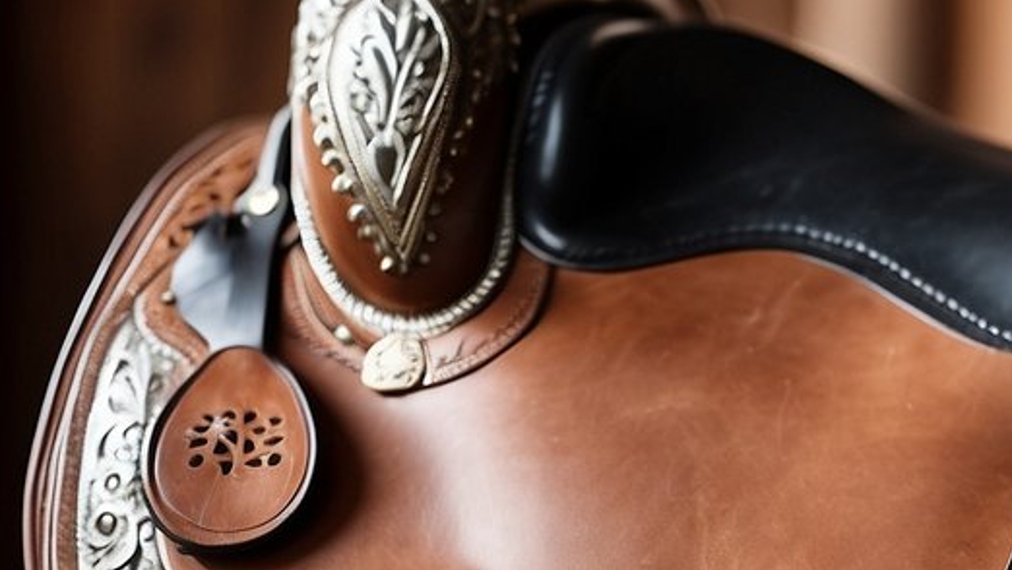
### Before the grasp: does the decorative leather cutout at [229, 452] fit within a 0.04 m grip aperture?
no

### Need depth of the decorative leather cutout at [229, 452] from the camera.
~0.985 m

